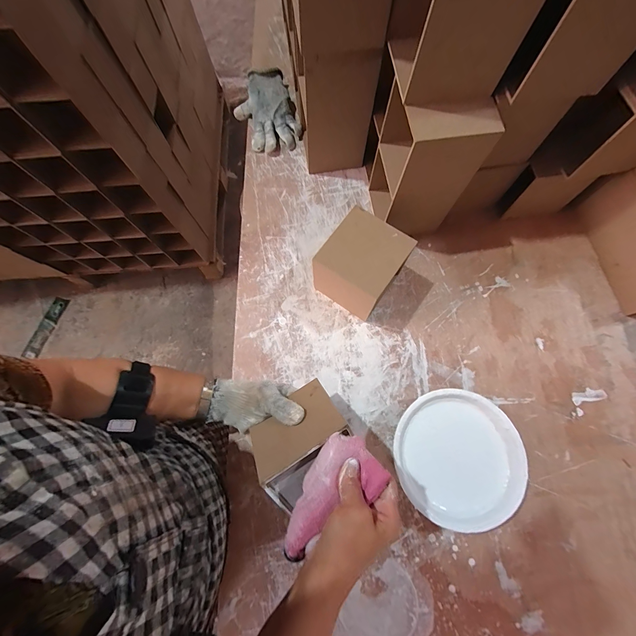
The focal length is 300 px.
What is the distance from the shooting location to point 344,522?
0.257 metres

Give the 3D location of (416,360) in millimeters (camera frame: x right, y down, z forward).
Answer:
(163, 71, 498)

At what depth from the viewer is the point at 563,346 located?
501 millimetres

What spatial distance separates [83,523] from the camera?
0.533 feet

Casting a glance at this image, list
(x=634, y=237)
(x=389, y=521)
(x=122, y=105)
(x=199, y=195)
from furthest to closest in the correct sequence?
1. (x=199, y=195)
2. (x=122, y=105)
3. (x=634, y=237)
4. (x=389, y=521)

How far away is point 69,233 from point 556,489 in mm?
1355

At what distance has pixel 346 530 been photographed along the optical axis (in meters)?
0.254

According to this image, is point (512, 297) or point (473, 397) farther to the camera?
point (512, 297)

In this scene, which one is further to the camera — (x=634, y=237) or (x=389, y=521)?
(x=634, y=237)

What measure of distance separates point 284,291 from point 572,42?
453 mm

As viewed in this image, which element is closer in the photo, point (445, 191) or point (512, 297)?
point (445, 191)

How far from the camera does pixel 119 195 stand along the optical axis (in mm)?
812

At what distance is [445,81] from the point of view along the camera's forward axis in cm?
33.4

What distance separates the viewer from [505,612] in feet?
1.307

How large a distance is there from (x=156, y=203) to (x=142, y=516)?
87.0 cm

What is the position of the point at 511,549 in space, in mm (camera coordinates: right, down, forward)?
(274, 326, 424)

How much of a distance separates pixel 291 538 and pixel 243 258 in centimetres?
42.9

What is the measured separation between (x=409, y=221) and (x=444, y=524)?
44.5 centimetres

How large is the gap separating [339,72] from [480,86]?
7.50 inches

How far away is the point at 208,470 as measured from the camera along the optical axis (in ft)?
1.310

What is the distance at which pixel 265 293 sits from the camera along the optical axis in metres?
0.531

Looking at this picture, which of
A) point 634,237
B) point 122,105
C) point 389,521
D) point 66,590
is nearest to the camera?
point 66,590

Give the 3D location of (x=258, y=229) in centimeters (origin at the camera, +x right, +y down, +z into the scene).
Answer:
(-11.3, -16.7, 56.9)
